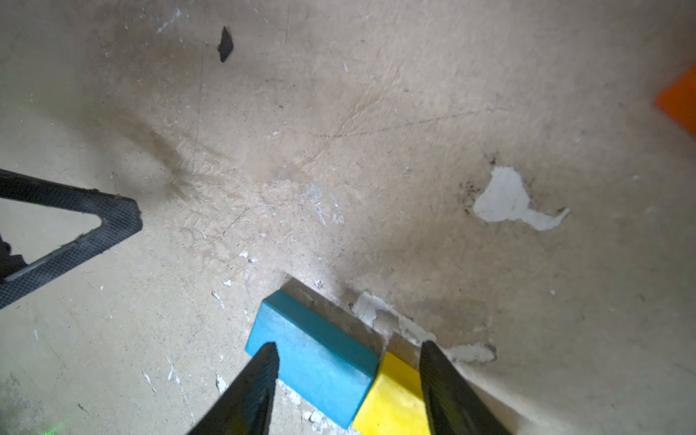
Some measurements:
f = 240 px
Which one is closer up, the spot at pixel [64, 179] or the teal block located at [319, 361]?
That's the teal block located at [319, 361].
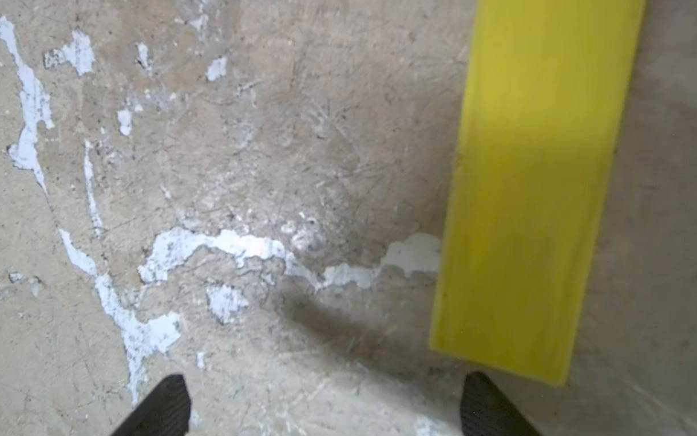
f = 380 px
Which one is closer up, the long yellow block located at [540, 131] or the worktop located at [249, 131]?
That's the long yellow block.
